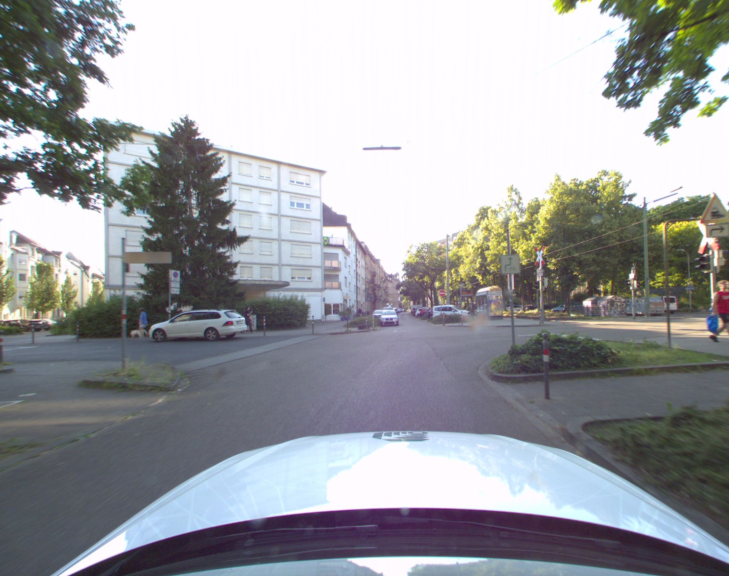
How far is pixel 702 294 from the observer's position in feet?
113

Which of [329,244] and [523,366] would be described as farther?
[329,244]

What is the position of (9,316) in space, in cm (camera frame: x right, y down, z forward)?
(-5112, 421, 5396)

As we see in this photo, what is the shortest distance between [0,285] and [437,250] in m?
50.5

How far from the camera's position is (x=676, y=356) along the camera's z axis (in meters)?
6.78

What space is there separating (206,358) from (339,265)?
36.6m

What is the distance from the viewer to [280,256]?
134 feet

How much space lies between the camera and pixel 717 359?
625 centimetres

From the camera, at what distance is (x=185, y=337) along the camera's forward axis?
54.8 ft

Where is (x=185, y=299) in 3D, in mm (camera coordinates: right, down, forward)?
(-10695, 722, 21445)

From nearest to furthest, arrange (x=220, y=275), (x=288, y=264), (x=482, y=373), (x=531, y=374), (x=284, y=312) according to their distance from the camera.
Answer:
(x=531, y=374) < (x=482, y=373) < (x=220, y=275) < (x=284, y=312) < (x=288, y=264)

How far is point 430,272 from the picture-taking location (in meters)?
49.8

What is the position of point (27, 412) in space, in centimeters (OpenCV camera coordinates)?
(-513, 189, 560)

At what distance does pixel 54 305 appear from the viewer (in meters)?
52.1

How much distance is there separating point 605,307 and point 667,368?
982 inches

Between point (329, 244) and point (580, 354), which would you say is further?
point (329, 244)

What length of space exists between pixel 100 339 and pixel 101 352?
9.24 m

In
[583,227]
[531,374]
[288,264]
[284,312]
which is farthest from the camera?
[288,264]

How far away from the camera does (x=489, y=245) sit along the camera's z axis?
51.7 meters

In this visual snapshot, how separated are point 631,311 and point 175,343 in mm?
34636

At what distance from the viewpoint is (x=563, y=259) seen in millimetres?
31940

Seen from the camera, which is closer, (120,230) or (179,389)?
(179,389)

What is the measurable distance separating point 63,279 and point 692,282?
11422 cm
